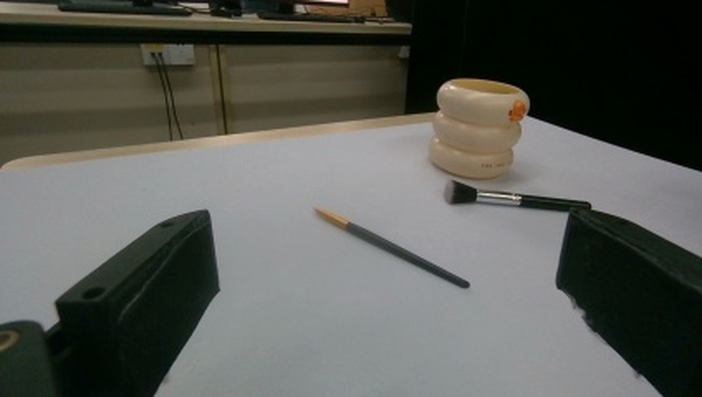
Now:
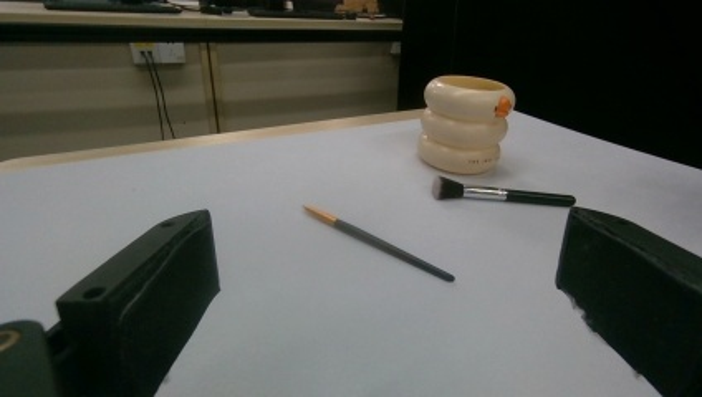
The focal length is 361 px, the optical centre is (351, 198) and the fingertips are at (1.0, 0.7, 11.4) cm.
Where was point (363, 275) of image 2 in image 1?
[375, 279]
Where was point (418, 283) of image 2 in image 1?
[431, 289]
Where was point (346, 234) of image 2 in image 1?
[357, 237]
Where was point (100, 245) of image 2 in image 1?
[107, 244]
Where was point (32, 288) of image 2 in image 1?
[37, 286]
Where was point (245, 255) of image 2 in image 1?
[255, 257]
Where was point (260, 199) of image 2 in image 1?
[270, 201]
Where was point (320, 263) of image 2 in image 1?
[331, 267]
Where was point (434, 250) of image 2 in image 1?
[448, 255]
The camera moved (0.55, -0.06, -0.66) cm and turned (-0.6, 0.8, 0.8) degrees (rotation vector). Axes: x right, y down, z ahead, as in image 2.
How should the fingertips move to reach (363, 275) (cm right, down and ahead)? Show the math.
Same point in image 1: (375, 279)
Lens distortion: small
With the camera's turn undone = (375, 279) rotated by (0.6, -0.8, -0.8) degrees = (371, 275)
Shift in x = 371 - 363 = 8 px, too small to triangulate
Estimated depth ≈ 26.6 cm
Right of the camera = (x - centre x) · depth / focal length = (363 - 351) · 26.6 / 361 = 0.9 cm
Down from the camera = (y - centre y) · depth / focal length = (275 - 198) · 26.6 / 361 = 5.7 cm
Offset = (right, down, depth) - fingertips = (0.9, 5.7, 26.6) - (1.0, 0.7, 11.4) = (-0.1, 5.0, 15.2) cm
Between the fingers? no
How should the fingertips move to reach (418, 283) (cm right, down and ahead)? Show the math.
Same point in image 1: (431, 289)
Lens distortion: small
With the camera's turn undone = (431, 289) rotated by (0.6, -0.8, -0.8) degrees = (427, 284)
Shift in x = 427 - 418 = 9 px, too small to triangulate
Estimated depth ≈ 26.2 cm
Right of the camera = (x - centre x) · depth / focal length = (418 - 351) · 26.2 / 361 = 4.9 cm
Down from the camera = (y - centre y) · depth / focal length = (283 - 198) · 26.2 / 361 = 6.2 cm
Offset = (right, down, depth) - fingertips = (4.9, 6.2, 26.2) - (1.0, 0.7, 11.4) = (3.9, 5.5, 14.8) cm
Between the fingers? no
